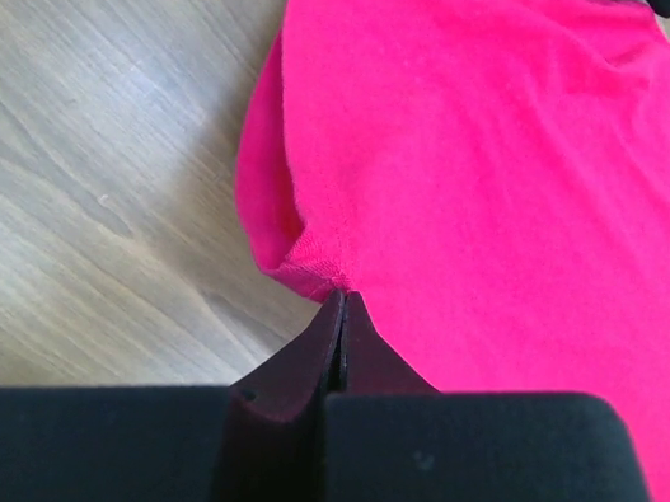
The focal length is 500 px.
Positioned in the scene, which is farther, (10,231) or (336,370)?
(10,231)

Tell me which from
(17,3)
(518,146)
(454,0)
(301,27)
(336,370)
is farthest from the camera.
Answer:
(518,146)

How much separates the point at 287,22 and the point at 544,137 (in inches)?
8.64

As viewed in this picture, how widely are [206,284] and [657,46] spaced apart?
434 millimetres

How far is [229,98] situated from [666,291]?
45.0cm

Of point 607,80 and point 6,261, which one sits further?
point 607,80

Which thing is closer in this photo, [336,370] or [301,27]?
[336,370]

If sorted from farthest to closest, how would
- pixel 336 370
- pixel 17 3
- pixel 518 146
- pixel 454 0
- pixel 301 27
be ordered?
1. pixel 518 146
2. pixel 454 0
3. pixel 301 27
4. pixel 17 3
5. pixel 336 370

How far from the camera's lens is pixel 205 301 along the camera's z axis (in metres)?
0.30

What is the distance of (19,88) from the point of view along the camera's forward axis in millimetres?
254

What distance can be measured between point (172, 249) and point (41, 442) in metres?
0.27

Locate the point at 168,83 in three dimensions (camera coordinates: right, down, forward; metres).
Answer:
(-0.092, -0.093, 0.280)

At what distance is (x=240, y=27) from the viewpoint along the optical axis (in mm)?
291

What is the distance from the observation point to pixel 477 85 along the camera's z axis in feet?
1.17

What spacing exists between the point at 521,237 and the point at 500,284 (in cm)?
4.2

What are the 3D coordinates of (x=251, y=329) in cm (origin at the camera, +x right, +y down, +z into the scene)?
(-5.2, 4.9, 31.6)

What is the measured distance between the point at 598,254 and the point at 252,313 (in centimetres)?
30.8

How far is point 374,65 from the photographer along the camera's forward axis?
323 millimetres

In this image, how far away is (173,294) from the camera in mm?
295

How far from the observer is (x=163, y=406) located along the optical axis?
0.03 meters

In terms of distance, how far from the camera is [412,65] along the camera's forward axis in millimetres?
333

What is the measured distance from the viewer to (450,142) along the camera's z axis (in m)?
0.35

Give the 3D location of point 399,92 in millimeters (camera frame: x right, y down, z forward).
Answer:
(44, -107, 332)
